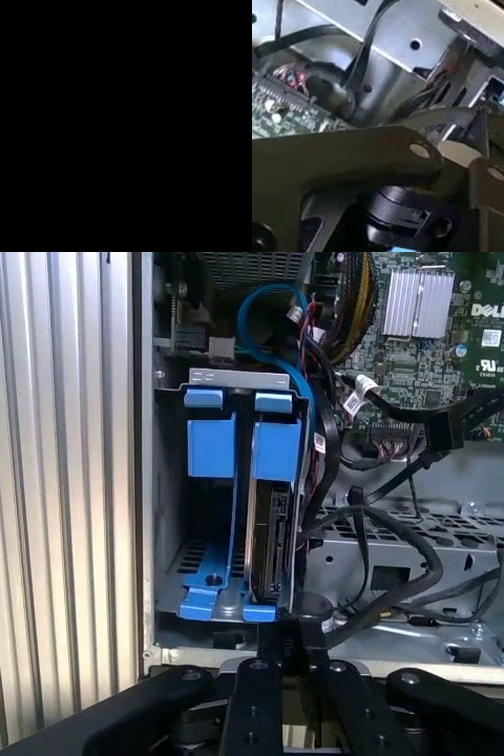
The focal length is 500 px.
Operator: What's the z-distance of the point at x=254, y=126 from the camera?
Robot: 34.9 centimeters
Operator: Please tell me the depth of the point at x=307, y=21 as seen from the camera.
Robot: 33.3 centimeters
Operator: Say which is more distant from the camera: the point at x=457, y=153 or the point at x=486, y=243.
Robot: the point at x=457, y=153
